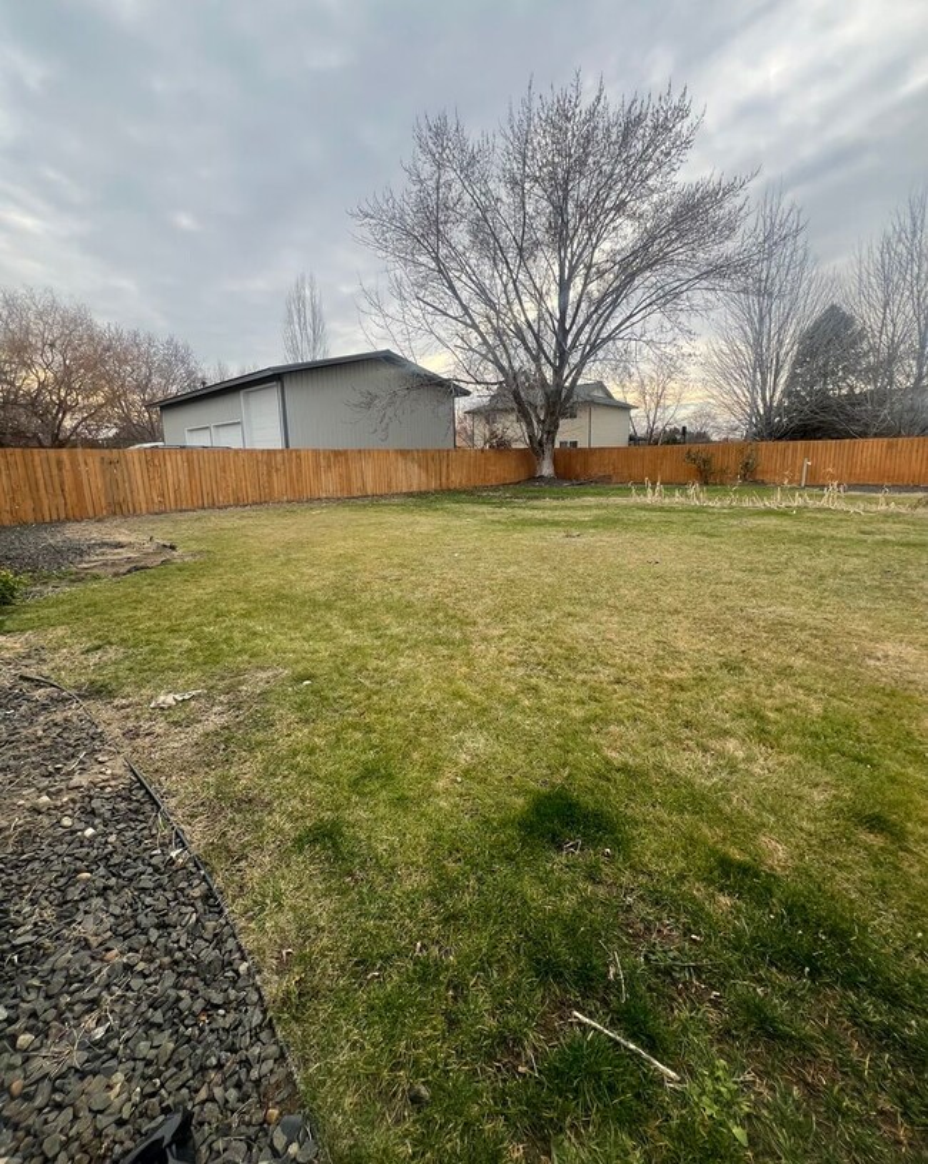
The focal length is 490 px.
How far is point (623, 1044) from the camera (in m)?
1.011
